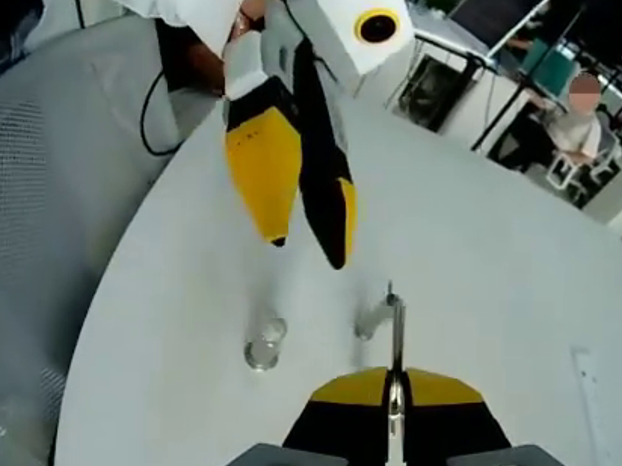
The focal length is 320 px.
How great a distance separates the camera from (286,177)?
12.4 centimetres

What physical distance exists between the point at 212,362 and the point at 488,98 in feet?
6.82

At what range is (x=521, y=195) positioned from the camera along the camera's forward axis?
55.5 cm

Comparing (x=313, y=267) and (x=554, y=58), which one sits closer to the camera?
(x=313, y=267)

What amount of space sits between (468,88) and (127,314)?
217.0cm

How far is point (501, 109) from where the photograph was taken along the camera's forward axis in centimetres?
171.8

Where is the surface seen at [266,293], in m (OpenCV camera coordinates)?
(-0.040, 0.052, 0.276)

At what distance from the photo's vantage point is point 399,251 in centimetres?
35.4

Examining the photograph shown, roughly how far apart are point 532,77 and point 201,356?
197.2cm

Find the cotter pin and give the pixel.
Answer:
(393,331)

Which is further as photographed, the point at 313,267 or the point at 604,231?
the point at 604,231

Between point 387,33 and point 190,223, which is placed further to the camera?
point 190,223

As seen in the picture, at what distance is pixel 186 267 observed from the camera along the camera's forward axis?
0.878 feet

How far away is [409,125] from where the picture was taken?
57.0 centimetres

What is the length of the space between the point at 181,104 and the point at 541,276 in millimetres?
884

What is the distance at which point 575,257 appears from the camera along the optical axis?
1.591ft

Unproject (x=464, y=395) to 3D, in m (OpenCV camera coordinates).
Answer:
(0.043, 0.049, 0.078)

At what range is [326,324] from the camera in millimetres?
272
